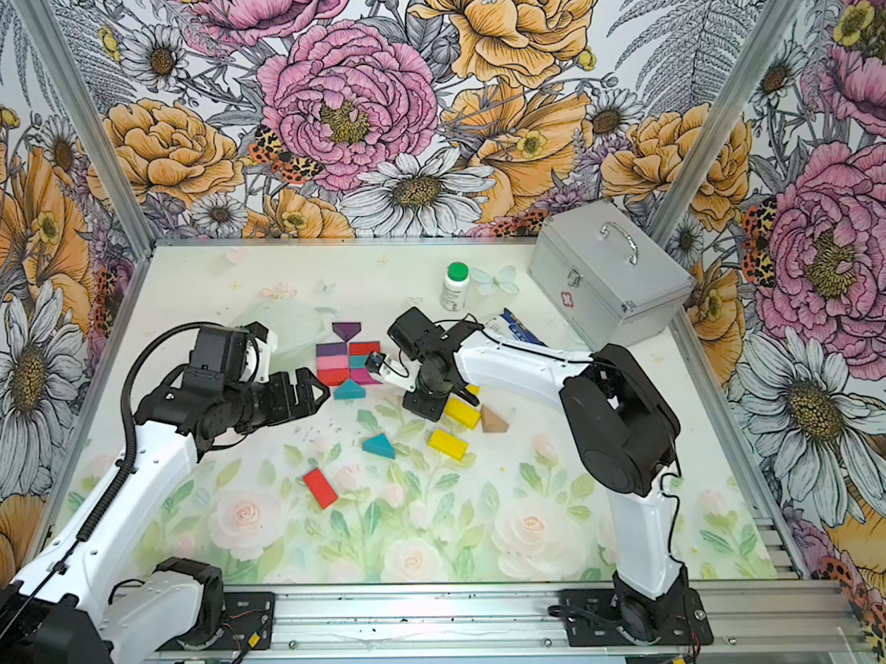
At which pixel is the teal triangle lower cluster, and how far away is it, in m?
(348, 390), 0.974 m
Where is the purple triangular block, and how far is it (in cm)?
(346, 330), 105.9 cm
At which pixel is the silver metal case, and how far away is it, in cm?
(605, 268), 99.3 cm
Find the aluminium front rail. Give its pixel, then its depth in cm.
(329, 623), 76.6 cm
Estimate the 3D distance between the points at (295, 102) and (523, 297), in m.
0.61
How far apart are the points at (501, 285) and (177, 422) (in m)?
0.79
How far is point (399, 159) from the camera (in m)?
1.11
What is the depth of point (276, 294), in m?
1.15
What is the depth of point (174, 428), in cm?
54.5
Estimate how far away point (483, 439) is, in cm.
94.5
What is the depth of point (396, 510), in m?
0.85
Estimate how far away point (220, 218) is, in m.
1.24
